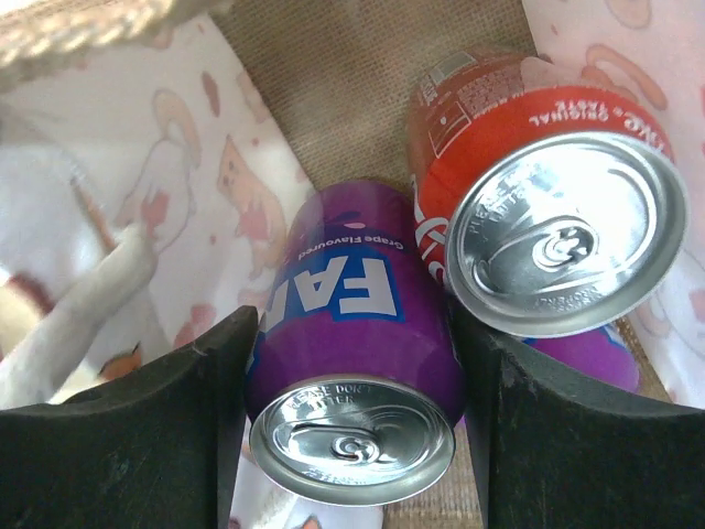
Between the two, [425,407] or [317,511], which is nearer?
[425,407]

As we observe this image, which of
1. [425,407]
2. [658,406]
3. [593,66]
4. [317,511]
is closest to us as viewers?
[658,406]

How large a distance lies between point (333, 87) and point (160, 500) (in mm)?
168

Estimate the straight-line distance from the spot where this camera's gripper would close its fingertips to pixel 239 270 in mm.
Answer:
52

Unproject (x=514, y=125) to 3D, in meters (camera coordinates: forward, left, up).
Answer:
(0.096, -0.035, 0.032)

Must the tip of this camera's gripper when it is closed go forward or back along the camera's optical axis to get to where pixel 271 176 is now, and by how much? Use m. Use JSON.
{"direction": "forward", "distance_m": 0.049}

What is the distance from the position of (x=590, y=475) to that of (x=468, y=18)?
6.74 inches

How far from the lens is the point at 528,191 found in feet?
0.313

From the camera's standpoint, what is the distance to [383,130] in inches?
7.88

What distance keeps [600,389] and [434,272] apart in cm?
5.0

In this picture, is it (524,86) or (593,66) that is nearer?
(524,86)

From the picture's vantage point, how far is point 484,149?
3.86 inches

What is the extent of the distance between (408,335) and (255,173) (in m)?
0.114

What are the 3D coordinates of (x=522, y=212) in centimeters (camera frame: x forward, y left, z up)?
(9.8, -3.7, 1.3)

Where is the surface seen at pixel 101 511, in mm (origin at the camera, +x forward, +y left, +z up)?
(65, 39, -37)

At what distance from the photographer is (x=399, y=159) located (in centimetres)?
20.8

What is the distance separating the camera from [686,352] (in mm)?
139

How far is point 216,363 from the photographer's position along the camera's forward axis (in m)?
0.107

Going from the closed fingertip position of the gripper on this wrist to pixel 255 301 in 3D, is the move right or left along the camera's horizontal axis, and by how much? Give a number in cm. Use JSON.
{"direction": "left", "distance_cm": 4.0}

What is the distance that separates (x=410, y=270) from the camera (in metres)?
0.132

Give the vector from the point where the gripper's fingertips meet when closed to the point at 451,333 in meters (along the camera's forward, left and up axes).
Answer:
(-0.022, -0.028, -0.003)

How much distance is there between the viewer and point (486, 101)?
0.106 meters

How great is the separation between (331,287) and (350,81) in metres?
0.110

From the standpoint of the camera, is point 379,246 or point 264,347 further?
point 379,246

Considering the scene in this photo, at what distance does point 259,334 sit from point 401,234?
0.058 meters

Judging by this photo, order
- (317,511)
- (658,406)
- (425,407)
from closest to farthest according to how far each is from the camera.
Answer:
(658,406), (425,407), (317,511)

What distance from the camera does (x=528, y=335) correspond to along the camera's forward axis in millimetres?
116
